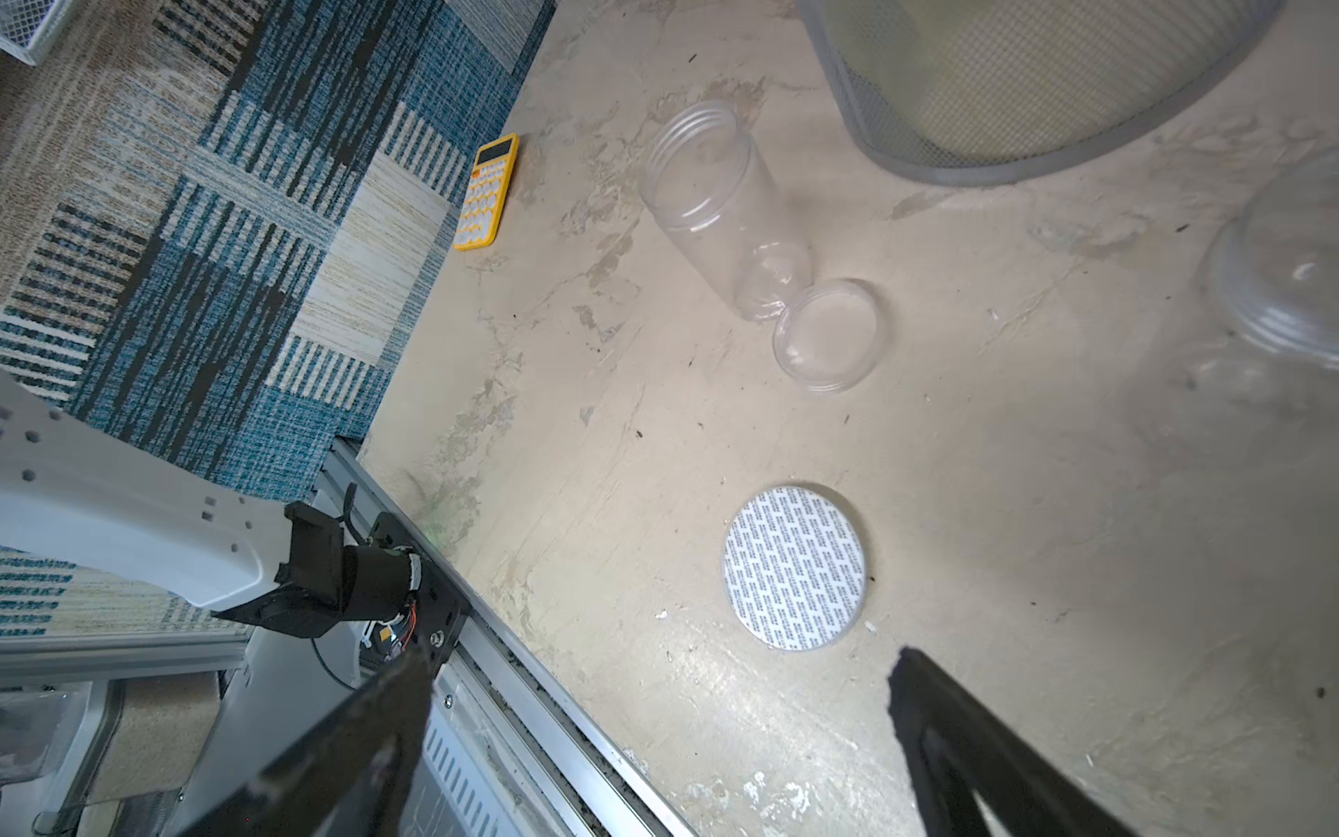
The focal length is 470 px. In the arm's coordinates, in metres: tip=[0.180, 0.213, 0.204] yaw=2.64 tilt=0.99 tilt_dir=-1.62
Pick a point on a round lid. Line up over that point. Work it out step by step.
Round lid: pixel (792, 545)
Where the gripper would land: (871, 649)
Offset right in the picture ≈ -0.036 m
Offset up in the picture ≈ 0.051 m
Picture right, in the arm's axes = (cos(yaw), sin(yaw)) = (cos(2.64), sin(2.64)) = (-0.877, 0.481)
Picture up, in the arm's axes = (-sin(yaw), cos(yaw)) = (-0.481, -0.877)
Move = offset right × picture right + offset up × picture up = -0.036 × (-0.877, 0.481) + 0.051 × (-0.481, -0.877) = (0.007, -0.062) m
Goal = tip + move = (0.180, 0.213) + (0.007, -0.062) = (0.187, 0.151) m
Length of the move = √(0.007² + (-0.062)²) = 0.062 m
Already lined up (within 0.02 m)? 0.062 ≥ 0.02, so no
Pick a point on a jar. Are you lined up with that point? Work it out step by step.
Jar: pixel (718, 222)
Where the gripper would land: (871, 649)
Offset right in the picture ≈ -0.025 m
Offset up in the picture ≈ 0.191 m
Picture right, in the arm's axes = (cos(yaw), sin(yaw)) = (cos(2.64), sin(2.64)) = (-0.877, 0.481)
Picture up, in the arm's axes = (-sin(yaw), cos(yaw)) = (-0.481, -0.877)
Move = offset right × picture right + offset up × picture up = -0.025 × (-0.877, 0.481) + 0.191 × (-0.481, -0.877) = (-0.070, -0.180) m
Goal = tip + move = (0.180, 0.213) + (-0.070, -0.180) = (0.110, 0.033) m
Length of the move = √((-0.070)² + (-0.180)²) = 0.193 m
Lined up (within 0.02 m)? 0.193 ≥ 0.02, so no
